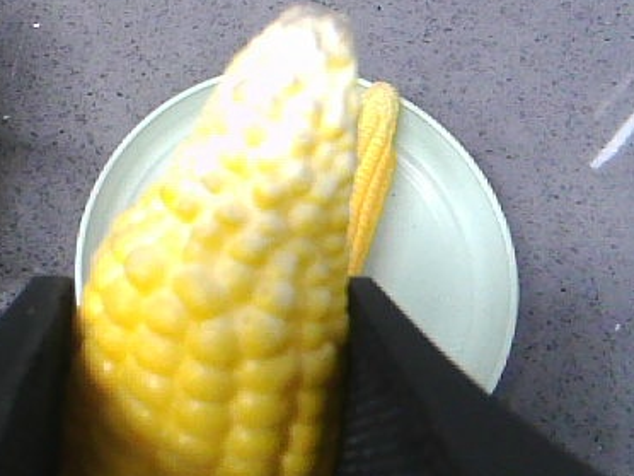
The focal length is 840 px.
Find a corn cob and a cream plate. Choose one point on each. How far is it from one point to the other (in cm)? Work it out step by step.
Corn cob: pixel (200, 423), depth ≈ 9.8 cm
Cream plate: pixel (442, 261), depth ≈ 37.8 cm
Offset across the image ≈ 10.8 cm
Depth offset = 37.8 − 9.8 = 28.0 cm
Straight-line distance = √(offset across the image² + depth offset²) = √(10.8² + 28.0²) = 30.0 cm
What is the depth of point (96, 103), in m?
0.434
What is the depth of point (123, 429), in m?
0.100
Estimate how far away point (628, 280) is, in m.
0.385
